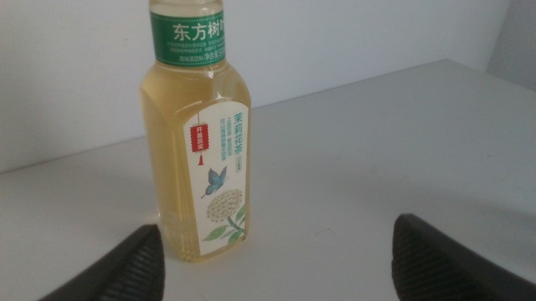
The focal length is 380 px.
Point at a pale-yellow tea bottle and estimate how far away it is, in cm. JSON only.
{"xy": [196, 101], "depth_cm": 20.7}
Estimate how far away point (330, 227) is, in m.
0.317
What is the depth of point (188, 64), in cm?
21.0
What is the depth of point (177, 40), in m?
0.201
